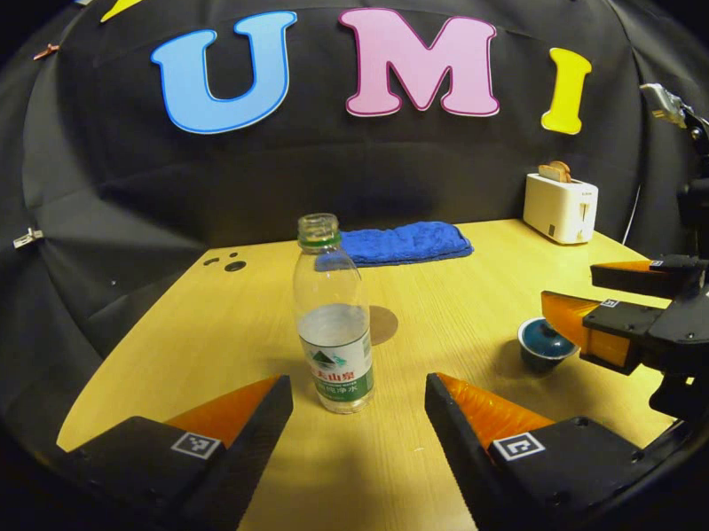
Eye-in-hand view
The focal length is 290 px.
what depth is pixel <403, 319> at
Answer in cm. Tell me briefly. About 41.0 cm.
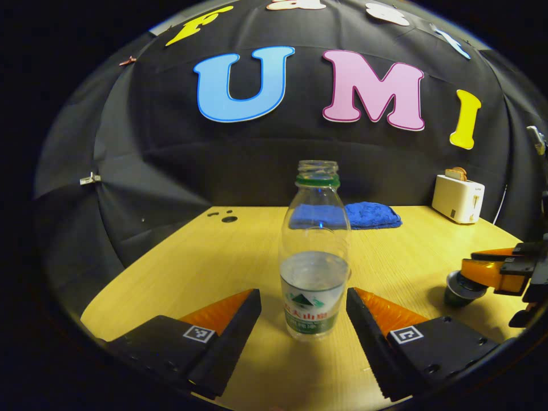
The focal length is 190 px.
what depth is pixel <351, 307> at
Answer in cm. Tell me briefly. About 11.9 cm.
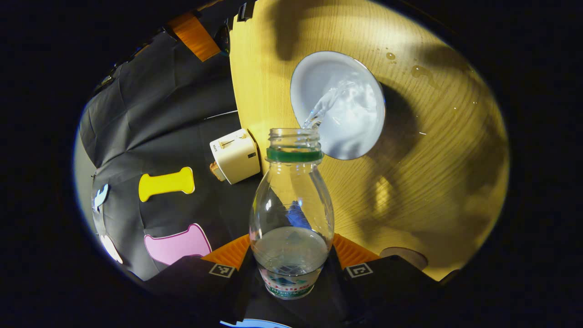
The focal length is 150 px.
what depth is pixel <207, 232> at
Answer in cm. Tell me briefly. About 39.0 cm.
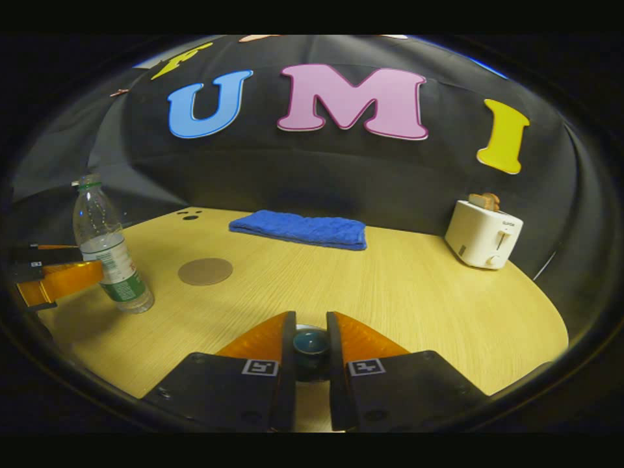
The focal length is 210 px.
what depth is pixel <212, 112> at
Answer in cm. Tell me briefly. About 52.7 cm.
